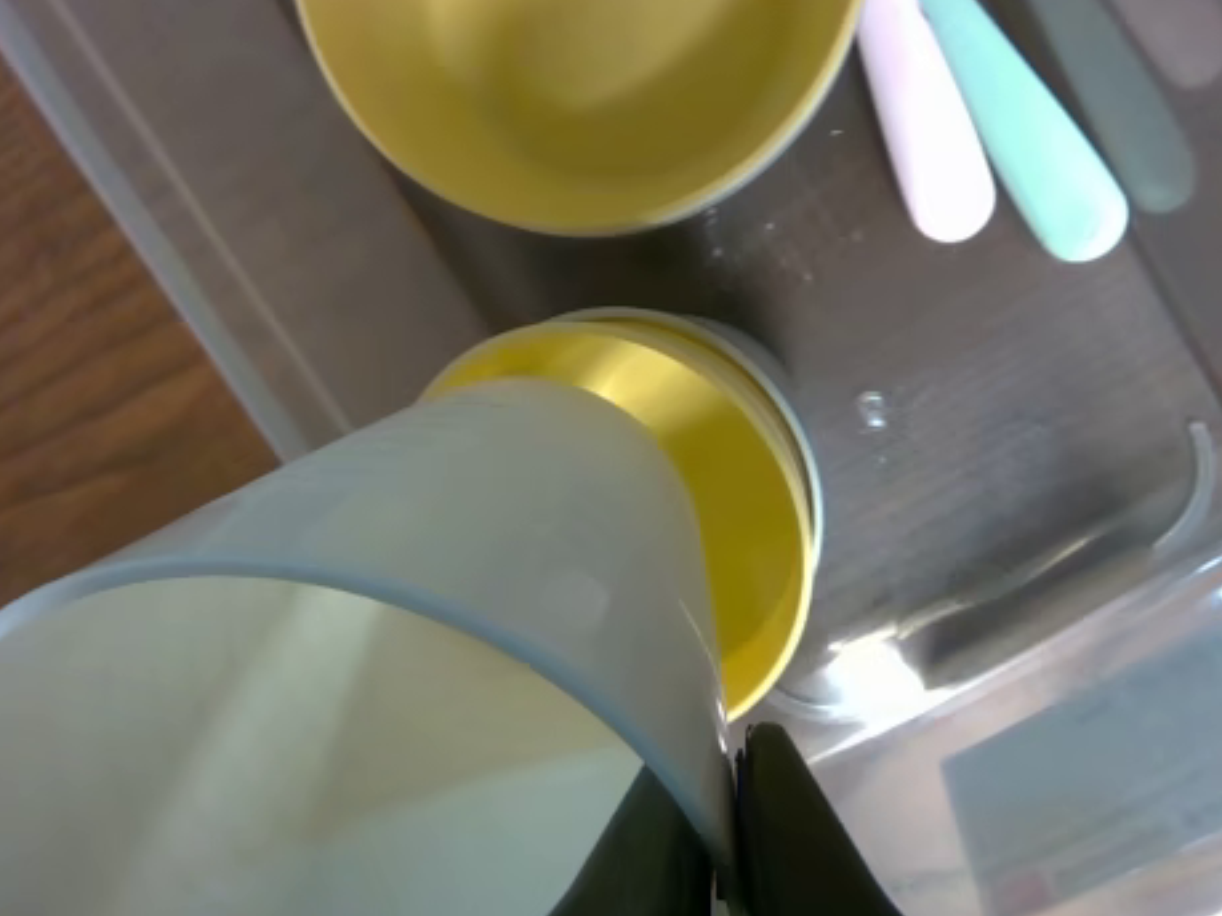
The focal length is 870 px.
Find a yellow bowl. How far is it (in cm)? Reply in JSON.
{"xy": [584, 102], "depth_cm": 21.7}
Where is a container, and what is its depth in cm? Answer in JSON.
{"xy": [1164, 690], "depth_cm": 21.1}
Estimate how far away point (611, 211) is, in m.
0.183
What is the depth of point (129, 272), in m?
0.263
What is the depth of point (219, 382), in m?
0.266
